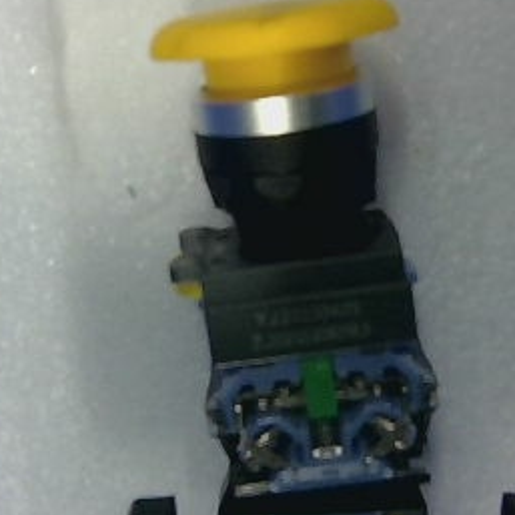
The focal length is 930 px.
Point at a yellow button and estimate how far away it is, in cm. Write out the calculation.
Pixel: (269, 49)
Opposite edges: (272, 5), (281, 93)
Apparent span = sqrt((281 - 272)**2 + (93 - 5)**2) = 88 px
Real span ~ 1.4 cm
Distance from the camera = focal length * real span / apparent span = 930 * 1.4 / 88 = 14.8 cm
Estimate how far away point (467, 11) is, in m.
0.164
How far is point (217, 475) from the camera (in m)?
0.179
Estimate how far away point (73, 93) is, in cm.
16.5
